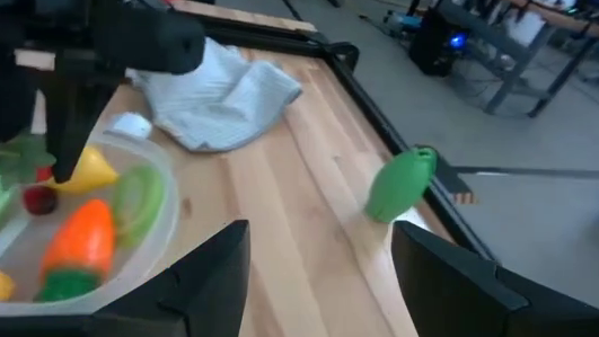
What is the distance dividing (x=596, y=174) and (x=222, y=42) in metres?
3.478

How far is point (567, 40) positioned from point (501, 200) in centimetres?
203.6

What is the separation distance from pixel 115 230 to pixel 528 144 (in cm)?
341.0

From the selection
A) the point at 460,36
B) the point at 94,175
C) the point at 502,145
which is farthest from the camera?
the point at 460,36

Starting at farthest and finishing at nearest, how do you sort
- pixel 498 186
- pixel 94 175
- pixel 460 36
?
1. pixel 460 36
2. pixel 498 186
3. pixel 94 175

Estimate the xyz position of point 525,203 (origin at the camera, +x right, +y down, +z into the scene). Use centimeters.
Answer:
(141.6, 22.0, 231.2)

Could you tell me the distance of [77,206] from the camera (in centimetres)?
29.0

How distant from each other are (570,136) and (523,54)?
960 millimetres

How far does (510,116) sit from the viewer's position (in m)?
3.380

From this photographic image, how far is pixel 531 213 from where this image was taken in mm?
2254

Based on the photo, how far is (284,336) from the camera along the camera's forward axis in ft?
0.894

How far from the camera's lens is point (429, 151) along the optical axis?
36.1cm

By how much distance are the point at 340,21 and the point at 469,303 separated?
13.967 feet

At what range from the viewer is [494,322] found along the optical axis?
0.063 meters

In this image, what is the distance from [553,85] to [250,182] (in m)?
4.161

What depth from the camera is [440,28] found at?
338.7 centimetres

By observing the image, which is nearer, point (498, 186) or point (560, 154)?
point (498, 186)

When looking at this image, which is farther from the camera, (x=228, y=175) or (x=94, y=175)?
(x=228, y=175)

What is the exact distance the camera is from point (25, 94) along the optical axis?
22.3cm

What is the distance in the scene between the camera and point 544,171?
107.99 inches

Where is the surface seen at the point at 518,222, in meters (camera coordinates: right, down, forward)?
(1.267, 0.314, 2.133)

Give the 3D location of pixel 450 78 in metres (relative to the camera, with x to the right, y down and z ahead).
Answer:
(1.493, -0.892, 3.664)

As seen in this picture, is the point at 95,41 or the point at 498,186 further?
the point at 498,186
